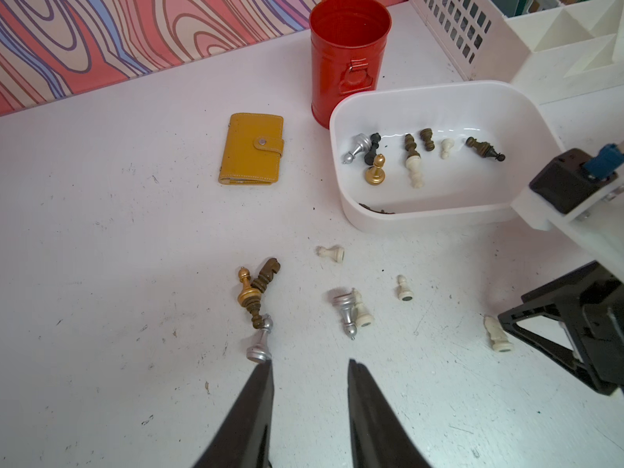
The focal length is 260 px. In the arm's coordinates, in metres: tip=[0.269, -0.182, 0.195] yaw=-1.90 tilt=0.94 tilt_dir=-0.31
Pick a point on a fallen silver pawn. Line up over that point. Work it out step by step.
Fallen silver pawn: pixel (260, 344)
Spot straight below the gripper: (311, 373)
Offset right in the image: about -0.051 m
Offset up in the image: about 0.025 m
Image right, in the arm's axes = (cos(yaw), sin(yaw)) = (cos(-1.90), sin(-1.90)) = (-0.323, -0.946)
Image up, in the arm's axes = (-sin(yaw), cos(yaw)) = (0.946, -0.323)
Move = offset right * image right + offset up * image up = -0.051 * (-0.323, -0.946) + 0.025 * (0.946, -0.323) = (0.040, 0.040) m
New position = tip + move = (0.269, -0.182) + (0.040, 0.040) = (0.309, -0.142) m
Length of the move = sqrt(0.040^2 + 0.040^2) = 0.057 m
Lined up before the move (within 0.02 m)? 0.057 >= 0.02, so no
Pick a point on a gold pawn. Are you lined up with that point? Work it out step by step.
Gold pawn: pixel (247, 291)
Spot straight below the gripper: (311, 373)
Offset right in the image: about -0.066 m
Offset up in the image: about 0.072 m
Image right, in the arm's axes = (cos(yaw), sin(yaw)) = (cos(-1.90), sin(-1.90)) = (-0.323, -0.946)
Image up, in the arm's axes = (-sin(yaw), cos(yaw)) = (0.946, -0.323)
Move = offset right * image right + offset up * image up = -0.066 * (-0.323, -0.946) + 0.072 * (0.946, -0.323) = (0.089, 0.039) m
New position = tip + move = (0.269, -0.182) + (0.089, 0.039) = (0.358, -0.143) m
Length of the move = sqrt(0.089^2 + 0.039^2) = 0.097 m
Lined up (within 0.02 m)? 0.097 >= 0.02, so no
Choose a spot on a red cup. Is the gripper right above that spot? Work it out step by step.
Red cup: pixel (350, 61)
Spot straight below the gripper: (311, 373)
Offset right in the image: about 0.046 m
Offset up in the image: about 0.293 m
Image right, in the arm's axes = (cos(yaw), sin(yaw)) = (cos(-1.90), sin(-1.90)) = (-0.323, -0.946)
Image up, in the arm's axes = (-sin(yaw), cos(yaw)) = (0.946, -0.323)
Move = offset right * image right + offset up * image up = 0.046 * (-0.323, -0.946) + 0.293 * (0.946, -0.323) = (0.262, -0.138) m
New position = tip + move = (0.269, -0.182) + (0.262, -0.138) = (0.531, -0.320) m
Length of the move = sqrt(0.262^2 + (-0.138)^2) = 0.296 m
Lined up (within 0.02 m)? 0.296 >= 0.02, so no
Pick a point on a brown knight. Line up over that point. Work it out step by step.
Brown knight: pixel (268, 273)
Spot straight below the gripper: (311, 373)
Offset right in the image: about -0.047 m
Offset up in the image: about 0.093 m
Image right, in the arm's axes = (cos(yaw), sin(yaw)) = (cos(-1.90), sin(-1.90)) = (-0.323, -0.946)
Image up, in the arm's axes = (-sin(yaw), cos(yaw)) = (0.946, -0.323)
Move = offset right * image right + offset up * image up = -0.047 * (-0.323, -0.946) + 0.093 * (0.946, -0.323) = (0.103, 0.014) m
New position = tip + move = (0.269, -0.182) + (0.103, 0.014) = (0.372, -0.168) m
Length of the move = sqrt(0.103^2 + 0.014^2) = 0.104 m
Lined up before the move (within 0.02 m)? 0.104 >= 0.02, so no
